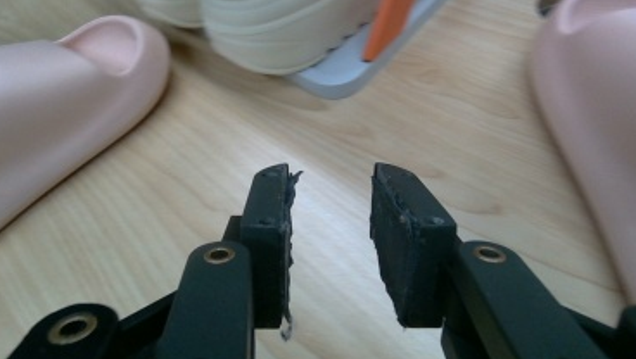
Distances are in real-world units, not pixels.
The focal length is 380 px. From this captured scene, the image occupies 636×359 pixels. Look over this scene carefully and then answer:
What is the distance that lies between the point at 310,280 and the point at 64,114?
6.72 inches

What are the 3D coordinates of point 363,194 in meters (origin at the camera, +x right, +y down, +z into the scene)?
(0.025, 0.008, 0.207)

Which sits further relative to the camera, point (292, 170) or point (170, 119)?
point (170, 119)

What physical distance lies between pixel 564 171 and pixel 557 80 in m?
0.047

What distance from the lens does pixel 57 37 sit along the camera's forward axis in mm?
337

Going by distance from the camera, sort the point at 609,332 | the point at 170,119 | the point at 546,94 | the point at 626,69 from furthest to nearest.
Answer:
the point at 170,119, the point at 546,94, the point at 626,69, the point at 609,332

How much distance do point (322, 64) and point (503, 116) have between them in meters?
0.115

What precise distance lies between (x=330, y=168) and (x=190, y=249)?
91 millimetres

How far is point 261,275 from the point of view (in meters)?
0.078

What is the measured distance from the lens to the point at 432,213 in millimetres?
79

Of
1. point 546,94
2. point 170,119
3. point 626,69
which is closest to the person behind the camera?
point 626,69

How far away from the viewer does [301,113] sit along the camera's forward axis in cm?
24.4

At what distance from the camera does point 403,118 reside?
0.229m

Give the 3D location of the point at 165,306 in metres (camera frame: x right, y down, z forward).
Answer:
(-0.028, 0.023, 0.067)

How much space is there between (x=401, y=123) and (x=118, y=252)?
18.2cm

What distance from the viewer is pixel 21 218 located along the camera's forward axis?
235 mm

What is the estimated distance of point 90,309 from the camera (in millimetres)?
59

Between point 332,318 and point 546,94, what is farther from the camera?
point 546,94

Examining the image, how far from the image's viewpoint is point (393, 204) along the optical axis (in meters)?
0.087

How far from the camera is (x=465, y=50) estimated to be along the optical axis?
0.820 feet

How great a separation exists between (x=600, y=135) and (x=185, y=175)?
22.0 cm

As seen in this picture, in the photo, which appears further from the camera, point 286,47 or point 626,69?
point 286,47

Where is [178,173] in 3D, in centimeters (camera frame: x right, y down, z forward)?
(-8.8, -0.4, 23.4)
